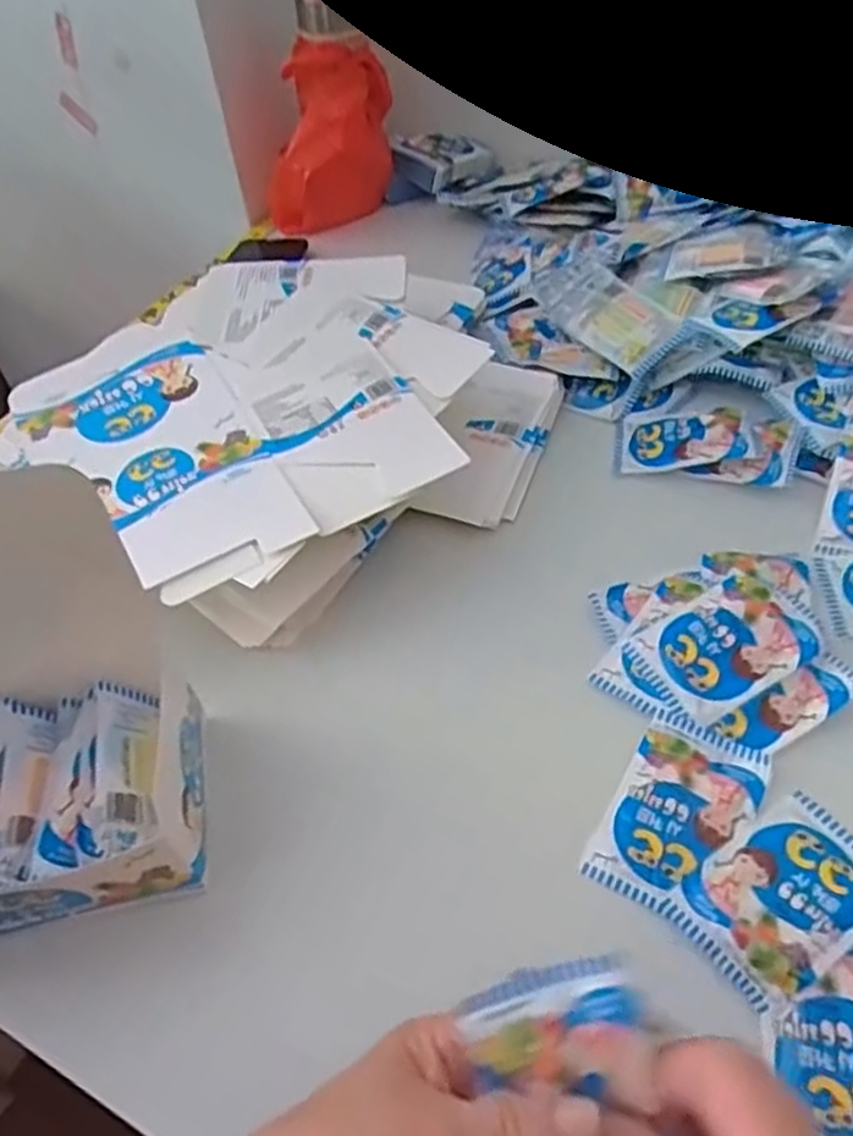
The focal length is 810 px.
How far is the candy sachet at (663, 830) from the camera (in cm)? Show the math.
Endpoints: (733, 746), (651, 910)
Physical size ≈ 9.2 cm
Apparent size = sqrt((733 - 651)^2 + (910 - 746)^2) = 183 px
Distance from the camera = focal length * physical size / apparent size = 810 * 9.2 / 183 = 40.7 cm
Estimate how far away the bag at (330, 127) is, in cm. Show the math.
Endpoints: (341, 40), (320, 233)
Physical size ≈ 19.4 cm
Apparent size = sqrt((341 - 320)^2 + (233 - 40)^2) = 194 px
Distance from the camera = focal length * physical size / apparent size = 810 * 19.4 / 194 = 81.0 cm
